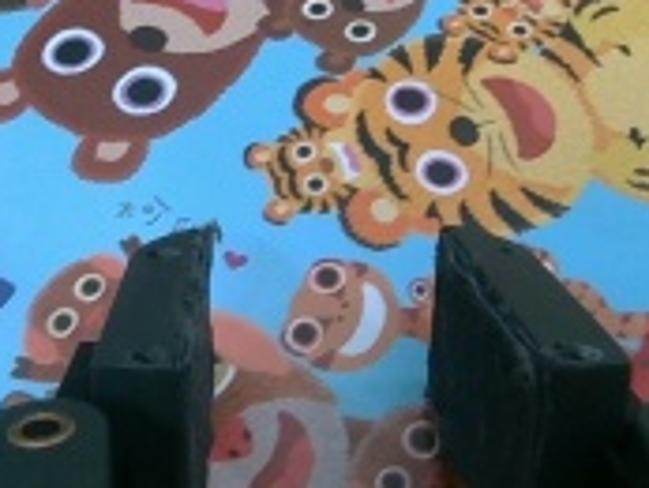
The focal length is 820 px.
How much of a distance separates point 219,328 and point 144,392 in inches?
2.03

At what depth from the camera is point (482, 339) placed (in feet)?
0.267

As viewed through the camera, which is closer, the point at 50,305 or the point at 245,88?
the point at 50,305

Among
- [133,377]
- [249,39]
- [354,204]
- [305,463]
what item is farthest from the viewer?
[249,39]

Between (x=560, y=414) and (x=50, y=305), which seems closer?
(x=560, y=414)

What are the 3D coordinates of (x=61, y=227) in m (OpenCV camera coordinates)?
(-0.043, -0.003, 0.130)

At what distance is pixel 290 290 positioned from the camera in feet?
0.402

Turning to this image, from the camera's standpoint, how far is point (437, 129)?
0.450ft

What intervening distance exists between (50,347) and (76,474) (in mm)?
63

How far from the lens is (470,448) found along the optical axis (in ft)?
0.280

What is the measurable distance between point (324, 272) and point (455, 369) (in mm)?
39

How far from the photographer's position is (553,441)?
71 mm

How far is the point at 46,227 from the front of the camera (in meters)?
0.130

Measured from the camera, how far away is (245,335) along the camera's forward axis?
4.68 inches

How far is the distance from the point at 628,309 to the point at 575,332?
0.163ft

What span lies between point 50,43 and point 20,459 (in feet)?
0.363

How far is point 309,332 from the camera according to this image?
0.119 metres

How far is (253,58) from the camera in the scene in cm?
14.7

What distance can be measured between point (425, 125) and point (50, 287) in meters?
0.066

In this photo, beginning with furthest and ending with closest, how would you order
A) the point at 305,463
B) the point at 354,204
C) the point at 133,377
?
1. the point at 354,204
2. the point at 305,463
3. the point at 133,377

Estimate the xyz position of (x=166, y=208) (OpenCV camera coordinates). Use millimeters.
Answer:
(-26, -6, 131)

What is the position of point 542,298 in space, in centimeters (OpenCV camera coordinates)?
(2.1, 0.5, 8.0)
